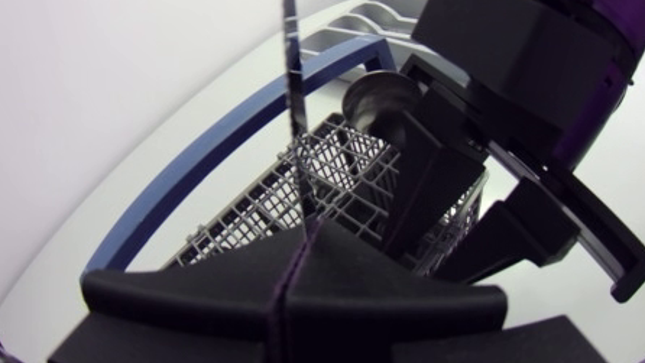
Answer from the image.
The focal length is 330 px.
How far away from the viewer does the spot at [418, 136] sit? Around 14.5 cm.
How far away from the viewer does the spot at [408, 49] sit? Around 46.5 cm.
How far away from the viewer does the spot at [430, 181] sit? Around 14.5 cm.
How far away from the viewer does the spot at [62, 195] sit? Around 53.4 cm.
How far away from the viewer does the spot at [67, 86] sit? Around 47.8 cm.
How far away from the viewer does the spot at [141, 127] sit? Around 63.6 cm.
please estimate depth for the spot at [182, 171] It's roughly 12.9 cm from the lens.
